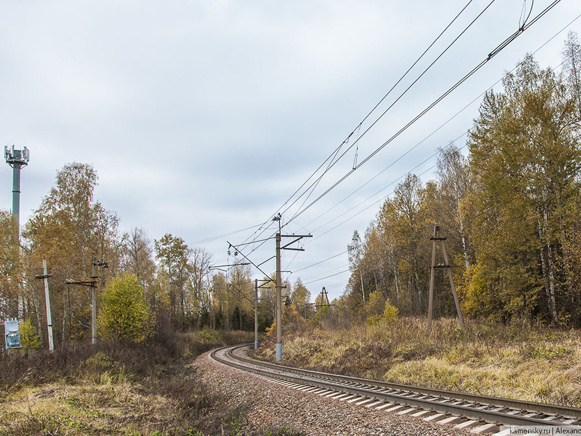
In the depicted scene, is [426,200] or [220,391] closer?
[220,391]

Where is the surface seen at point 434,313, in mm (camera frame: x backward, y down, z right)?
(-32811, 7603, 11467)

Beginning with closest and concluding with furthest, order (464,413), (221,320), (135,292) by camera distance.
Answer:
1. (464,413)
2. (135,292)
3. (221,320)

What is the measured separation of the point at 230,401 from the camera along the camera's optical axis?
12486mm

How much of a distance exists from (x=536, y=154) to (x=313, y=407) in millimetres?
17759

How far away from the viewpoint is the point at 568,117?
20.0 metres

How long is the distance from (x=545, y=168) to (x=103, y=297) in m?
26.9

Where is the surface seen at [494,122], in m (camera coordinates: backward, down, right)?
(-23.68, -5.50, 11.80)

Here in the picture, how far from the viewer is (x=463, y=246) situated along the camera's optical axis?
1137 inches

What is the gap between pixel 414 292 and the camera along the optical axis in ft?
124

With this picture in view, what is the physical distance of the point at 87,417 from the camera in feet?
29.7

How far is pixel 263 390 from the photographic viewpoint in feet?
41.2

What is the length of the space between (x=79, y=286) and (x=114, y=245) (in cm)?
466

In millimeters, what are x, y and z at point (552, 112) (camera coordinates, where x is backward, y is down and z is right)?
(-20194, -5186, 12957)

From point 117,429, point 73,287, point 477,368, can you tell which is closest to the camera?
point 117,429

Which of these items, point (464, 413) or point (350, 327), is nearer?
point (464, 413)

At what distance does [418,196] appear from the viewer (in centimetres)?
3725

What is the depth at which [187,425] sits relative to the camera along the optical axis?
9098 mm

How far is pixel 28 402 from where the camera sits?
10.2 m

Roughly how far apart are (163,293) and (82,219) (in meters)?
15.4

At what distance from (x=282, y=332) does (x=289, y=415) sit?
26.6 m

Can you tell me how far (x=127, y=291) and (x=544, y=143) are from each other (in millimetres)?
25108

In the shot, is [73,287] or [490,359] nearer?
[490,359]
